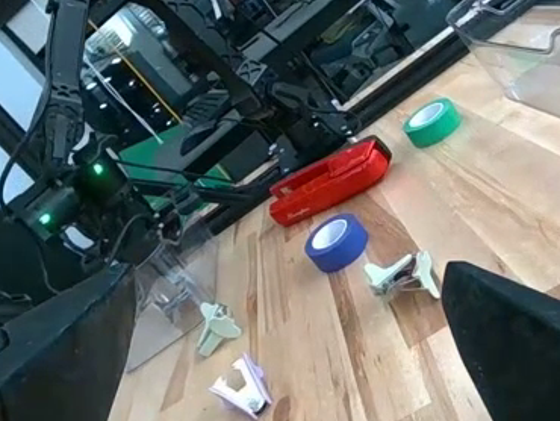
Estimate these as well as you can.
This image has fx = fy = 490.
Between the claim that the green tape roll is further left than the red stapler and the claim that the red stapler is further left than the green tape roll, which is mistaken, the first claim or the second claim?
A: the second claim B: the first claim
B

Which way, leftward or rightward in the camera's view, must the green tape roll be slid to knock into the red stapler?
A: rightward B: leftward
B

